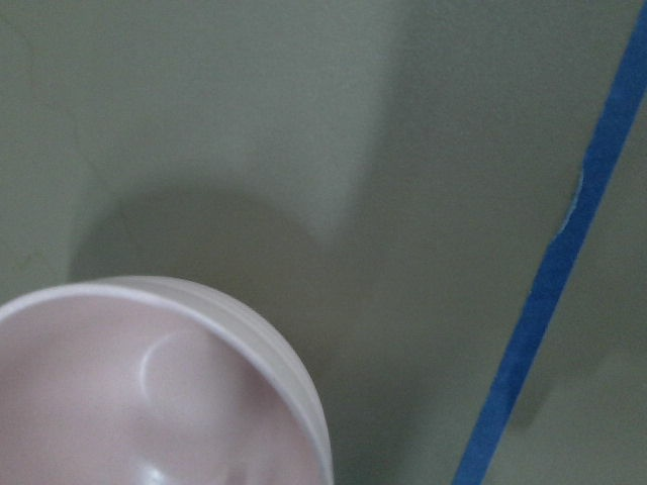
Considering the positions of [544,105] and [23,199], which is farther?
[23,199]

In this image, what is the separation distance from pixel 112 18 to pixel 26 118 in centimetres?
5.2

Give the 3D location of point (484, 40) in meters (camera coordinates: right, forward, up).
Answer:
(0.051, 0.148, 0.064)

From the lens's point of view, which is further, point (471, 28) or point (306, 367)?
point (306, 367)

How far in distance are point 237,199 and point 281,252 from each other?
25mm

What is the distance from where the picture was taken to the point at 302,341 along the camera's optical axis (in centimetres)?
17.9

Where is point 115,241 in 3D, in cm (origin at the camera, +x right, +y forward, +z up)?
(-8.1, 18.2, 0.0)

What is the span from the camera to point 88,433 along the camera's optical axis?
0.561ft

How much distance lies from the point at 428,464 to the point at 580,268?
94mm

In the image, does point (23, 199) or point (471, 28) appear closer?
point (471, 28)

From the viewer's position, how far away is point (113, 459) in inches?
6.93

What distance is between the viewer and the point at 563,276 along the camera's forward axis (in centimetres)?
15.9

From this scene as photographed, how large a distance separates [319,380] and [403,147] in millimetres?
93

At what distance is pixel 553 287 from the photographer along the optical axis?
16.0cm

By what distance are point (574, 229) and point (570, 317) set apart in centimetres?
3.1

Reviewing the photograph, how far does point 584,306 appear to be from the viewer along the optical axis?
0.527 ft

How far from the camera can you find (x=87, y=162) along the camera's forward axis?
17.7cm

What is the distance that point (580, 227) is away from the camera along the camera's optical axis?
6.10 inches

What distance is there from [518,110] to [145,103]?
0.129 metres

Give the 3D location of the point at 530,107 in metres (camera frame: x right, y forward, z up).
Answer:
(0.066, 0.150, 0.043)

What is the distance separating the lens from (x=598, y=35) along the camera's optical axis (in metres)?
0.143
